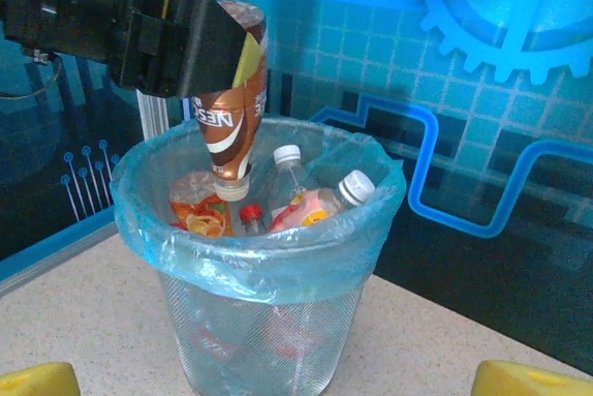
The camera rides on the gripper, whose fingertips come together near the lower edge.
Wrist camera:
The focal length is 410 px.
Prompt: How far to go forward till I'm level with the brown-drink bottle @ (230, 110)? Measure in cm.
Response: Close to 23.1 cm.

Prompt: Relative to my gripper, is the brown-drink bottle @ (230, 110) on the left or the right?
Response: The brown-drink bottle @ (230, 110)? left.

